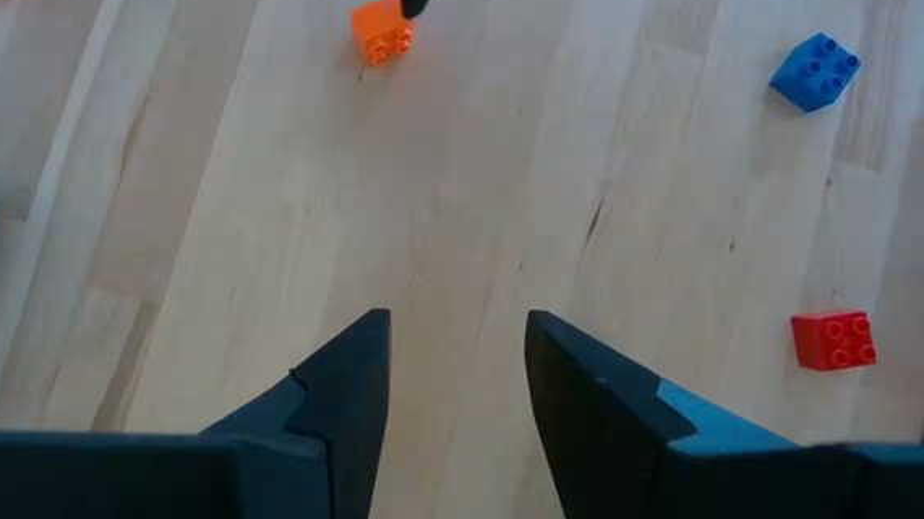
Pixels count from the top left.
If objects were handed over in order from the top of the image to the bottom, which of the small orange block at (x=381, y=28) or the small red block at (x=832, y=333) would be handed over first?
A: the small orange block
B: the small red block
A
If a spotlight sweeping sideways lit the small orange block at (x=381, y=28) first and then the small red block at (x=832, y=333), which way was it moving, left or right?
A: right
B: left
A
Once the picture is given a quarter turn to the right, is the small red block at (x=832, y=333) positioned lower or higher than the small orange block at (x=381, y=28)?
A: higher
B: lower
B
